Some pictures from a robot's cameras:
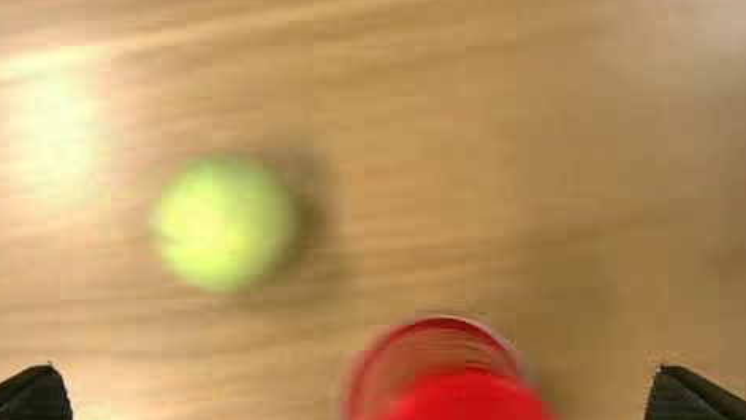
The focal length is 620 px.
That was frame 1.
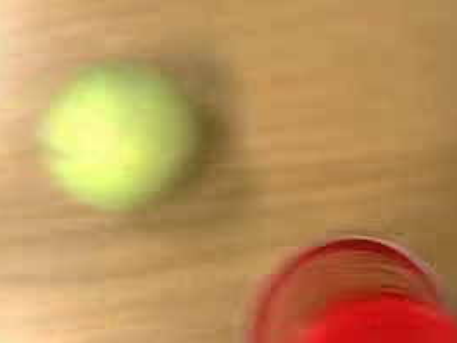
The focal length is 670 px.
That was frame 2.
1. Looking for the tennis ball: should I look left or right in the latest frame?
left
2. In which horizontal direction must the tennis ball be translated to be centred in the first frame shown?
right
